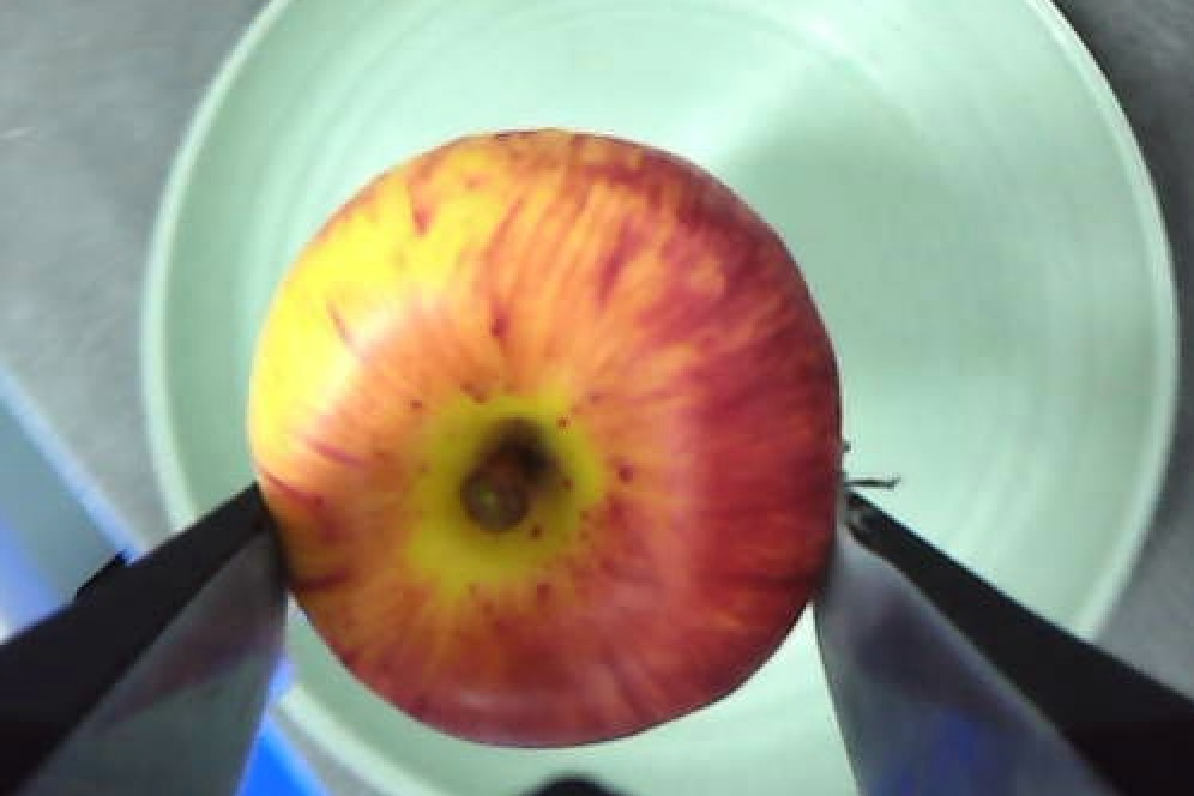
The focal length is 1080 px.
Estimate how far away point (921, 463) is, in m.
0.212
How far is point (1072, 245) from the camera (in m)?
0.203
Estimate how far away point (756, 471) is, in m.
0.104
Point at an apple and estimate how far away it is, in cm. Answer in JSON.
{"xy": [545, 396], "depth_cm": 10.6}
